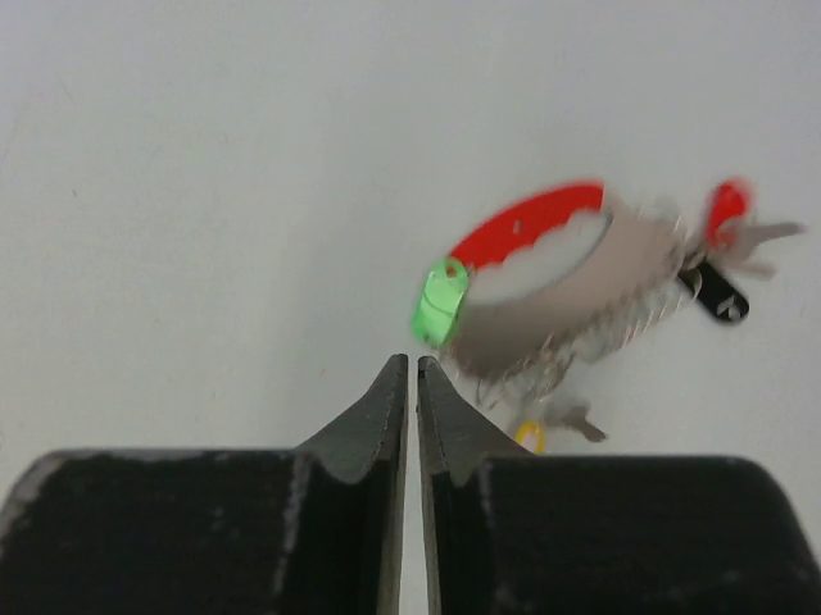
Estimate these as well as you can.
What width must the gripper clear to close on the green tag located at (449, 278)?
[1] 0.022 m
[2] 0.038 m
1

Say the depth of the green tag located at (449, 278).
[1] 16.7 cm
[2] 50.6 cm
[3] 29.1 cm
3

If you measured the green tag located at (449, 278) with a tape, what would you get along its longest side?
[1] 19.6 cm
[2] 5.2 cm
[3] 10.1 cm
2

